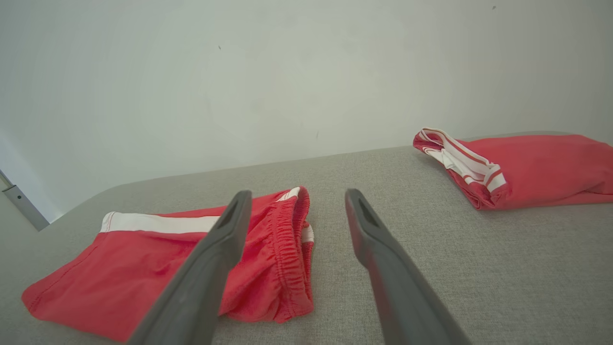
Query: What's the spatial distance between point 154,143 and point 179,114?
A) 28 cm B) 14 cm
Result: B)
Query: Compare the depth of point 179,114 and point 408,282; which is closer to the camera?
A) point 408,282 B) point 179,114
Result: A)
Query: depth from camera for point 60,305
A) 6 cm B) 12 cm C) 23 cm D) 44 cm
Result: C)
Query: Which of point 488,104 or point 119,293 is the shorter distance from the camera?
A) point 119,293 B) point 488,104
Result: A)
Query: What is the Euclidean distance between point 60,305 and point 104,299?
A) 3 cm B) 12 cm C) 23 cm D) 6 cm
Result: D)
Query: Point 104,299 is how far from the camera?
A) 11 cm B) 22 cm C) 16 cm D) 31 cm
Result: B)
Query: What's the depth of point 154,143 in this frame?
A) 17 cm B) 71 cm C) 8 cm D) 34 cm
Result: B)
